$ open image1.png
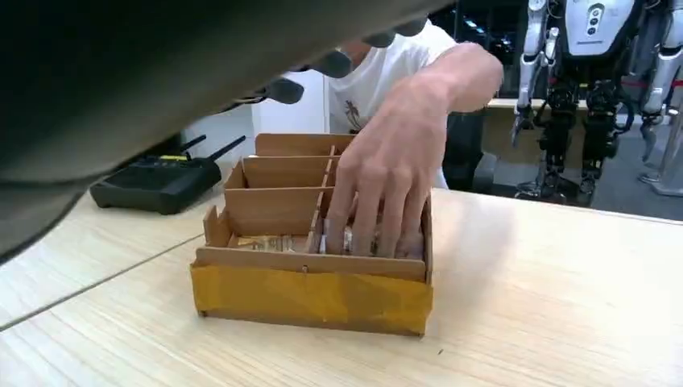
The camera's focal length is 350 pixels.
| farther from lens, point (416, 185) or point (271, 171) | point (271, 171) |
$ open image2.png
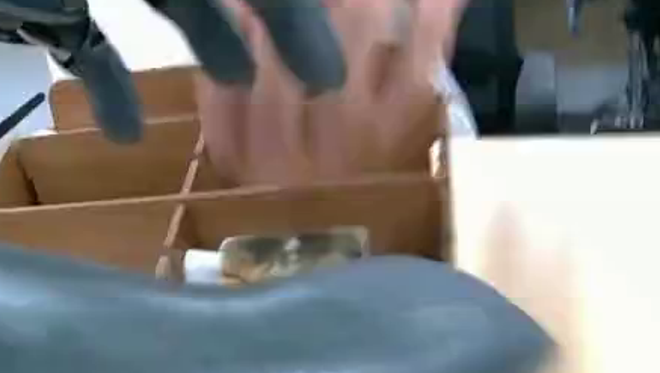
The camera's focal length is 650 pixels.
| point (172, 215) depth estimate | 25.4cm |
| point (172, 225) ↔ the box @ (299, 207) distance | 5.0cm |
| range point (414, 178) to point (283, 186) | 5.2cm |
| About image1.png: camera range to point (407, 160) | 28.4cm |
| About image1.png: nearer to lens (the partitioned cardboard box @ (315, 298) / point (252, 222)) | the partitioned cardboard box @ (315, 298) |
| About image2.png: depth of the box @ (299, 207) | 26.0cm |
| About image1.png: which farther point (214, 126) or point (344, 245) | point (214, 126) |
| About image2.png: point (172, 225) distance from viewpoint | 25.0cm |
